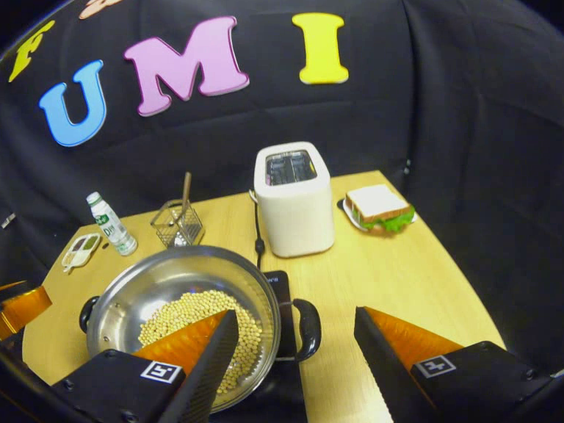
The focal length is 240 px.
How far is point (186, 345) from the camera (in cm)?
8.9
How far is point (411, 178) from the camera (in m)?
0.92
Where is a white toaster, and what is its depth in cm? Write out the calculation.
Position in the image: (289, 175)
Endpoints: (258, 204), (331, 193)
Size in the image = sqrt((331 - 258)^2 + (204 - 193)^2) = 74 px
Real size ≈ 11.4 cm
Distance = focal length * real size / size in the image = 240 * 11.4 / 74 = 37.0 cm
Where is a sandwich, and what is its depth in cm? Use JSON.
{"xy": [381, 211], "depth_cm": 42.8}
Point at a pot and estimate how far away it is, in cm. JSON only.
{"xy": [189, 269], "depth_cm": 31.7}
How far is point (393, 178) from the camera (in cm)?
93.8
